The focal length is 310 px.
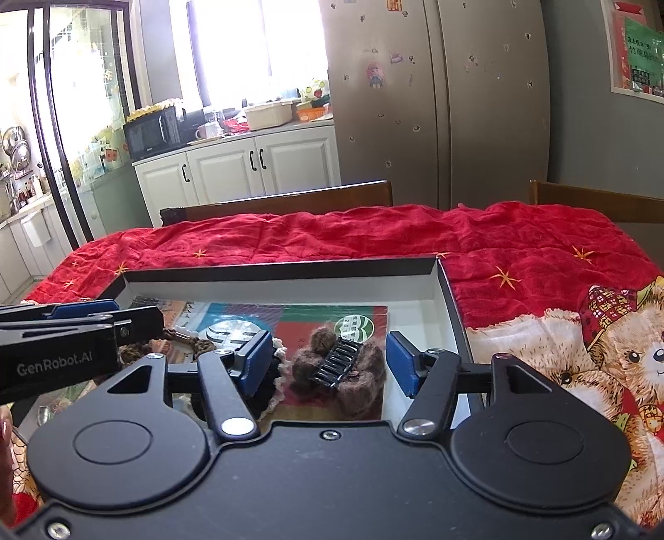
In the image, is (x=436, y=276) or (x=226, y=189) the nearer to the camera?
(x=436, y=276)

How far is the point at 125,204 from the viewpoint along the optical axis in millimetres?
1799

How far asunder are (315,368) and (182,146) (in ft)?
5.984

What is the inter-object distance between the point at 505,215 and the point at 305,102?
149.1cm

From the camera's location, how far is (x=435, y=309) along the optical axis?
0.221 m

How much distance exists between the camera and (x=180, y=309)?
0.268 metres

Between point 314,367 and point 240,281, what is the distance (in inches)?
5.05

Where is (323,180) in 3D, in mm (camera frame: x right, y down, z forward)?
(-34, -424, 1593)

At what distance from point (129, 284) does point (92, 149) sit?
1.895m

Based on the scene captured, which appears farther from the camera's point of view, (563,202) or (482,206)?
(482,206)

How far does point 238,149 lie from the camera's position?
1559mm

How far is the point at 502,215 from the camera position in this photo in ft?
1.145

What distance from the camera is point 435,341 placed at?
19.9 centimetres

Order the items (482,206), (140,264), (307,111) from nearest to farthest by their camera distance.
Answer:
1. (140,264)
2. (482,206)
3. (307,111)

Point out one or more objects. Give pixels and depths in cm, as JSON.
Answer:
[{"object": "furry clip", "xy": [338, 370], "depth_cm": 16.2}, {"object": "box", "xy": [282, 287], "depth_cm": 25.8}]

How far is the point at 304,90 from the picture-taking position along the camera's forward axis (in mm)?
1583

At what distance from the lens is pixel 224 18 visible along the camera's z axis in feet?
5.062

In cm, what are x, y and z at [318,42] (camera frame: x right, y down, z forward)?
(-7.4, -136.3, 158.8)
